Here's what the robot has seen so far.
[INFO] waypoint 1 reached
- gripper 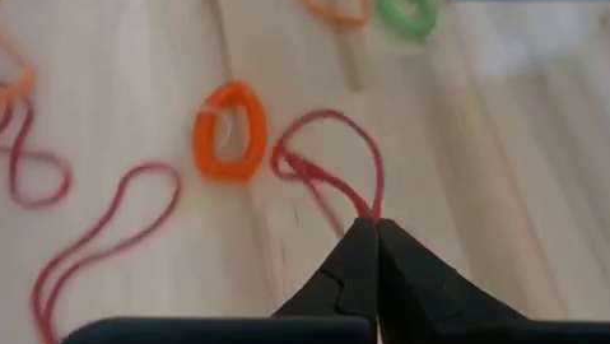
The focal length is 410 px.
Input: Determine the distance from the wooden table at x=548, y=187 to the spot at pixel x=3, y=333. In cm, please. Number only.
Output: 30.1
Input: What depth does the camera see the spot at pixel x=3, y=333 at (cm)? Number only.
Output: 18.7
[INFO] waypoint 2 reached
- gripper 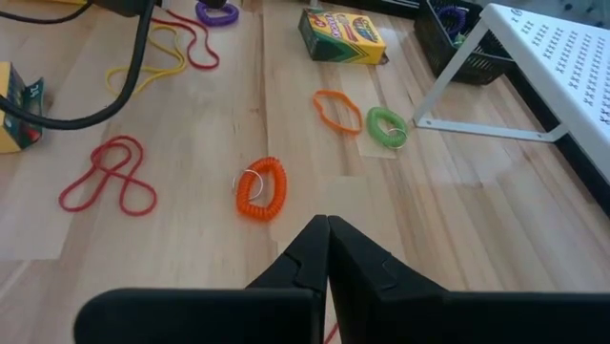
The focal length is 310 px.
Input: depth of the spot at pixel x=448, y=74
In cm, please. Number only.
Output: 30.4
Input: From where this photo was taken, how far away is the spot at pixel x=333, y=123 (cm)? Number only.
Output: 32.4
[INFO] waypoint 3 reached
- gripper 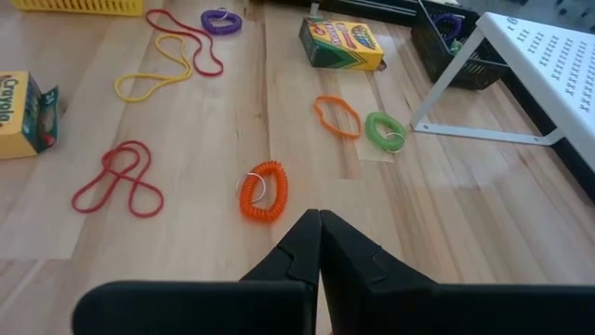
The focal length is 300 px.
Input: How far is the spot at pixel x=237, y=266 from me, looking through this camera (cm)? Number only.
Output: 22.2
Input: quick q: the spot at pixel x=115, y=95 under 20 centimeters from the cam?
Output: No
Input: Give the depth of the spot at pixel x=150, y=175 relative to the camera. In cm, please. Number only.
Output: 25.0
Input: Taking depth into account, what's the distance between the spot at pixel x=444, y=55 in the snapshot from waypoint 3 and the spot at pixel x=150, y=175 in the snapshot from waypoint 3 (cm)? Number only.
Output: 37.8
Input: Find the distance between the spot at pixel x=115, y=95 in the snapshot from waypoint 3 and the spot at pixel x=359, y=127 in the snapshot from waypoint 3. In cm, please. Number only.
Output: 25.3
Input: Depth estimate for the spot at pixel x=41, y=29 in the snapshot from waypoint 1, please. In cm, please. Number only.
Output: 24.6
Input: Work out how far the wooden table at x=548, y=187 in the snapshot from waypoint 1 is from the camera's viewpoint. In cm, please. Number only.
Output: 25.8
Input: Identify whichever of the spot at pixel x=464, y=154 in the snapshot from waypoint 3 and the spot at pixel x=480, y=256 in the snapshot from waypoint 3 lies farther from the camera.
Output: spot at pixel x=464, y=154 in the snapshot from waypoint 3
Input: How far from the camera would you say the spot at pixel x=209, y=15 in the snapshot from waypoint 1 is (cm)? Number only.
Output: 26.8
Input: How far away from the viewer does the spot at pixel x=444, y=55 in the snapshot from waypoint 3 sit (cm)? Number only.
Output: 39.0
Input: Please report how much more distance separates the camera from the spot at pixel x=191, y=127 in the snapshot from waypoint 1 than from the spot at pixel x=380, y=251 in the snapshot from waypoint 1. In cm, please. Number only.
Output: 15.2
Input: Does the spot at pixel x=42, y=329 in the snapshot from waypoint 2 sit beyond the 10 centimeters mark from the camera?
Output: Yes
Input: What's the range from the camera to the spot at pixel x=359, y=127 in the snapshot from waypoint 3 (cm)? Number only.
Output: 34.1
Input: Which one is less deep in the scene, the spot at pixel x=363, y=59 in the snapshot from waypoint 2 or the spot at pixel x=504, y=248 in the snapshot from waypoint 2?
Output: spot at pixel x=504, y=248 in the snapshot from waypoint 2
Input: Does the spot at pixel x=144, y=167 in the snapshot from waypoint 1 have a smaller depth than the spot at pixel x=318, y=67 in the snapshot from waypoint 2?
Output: Yes
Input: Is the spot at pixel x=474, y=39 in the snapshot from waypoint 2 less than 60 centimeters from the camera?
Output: Yes
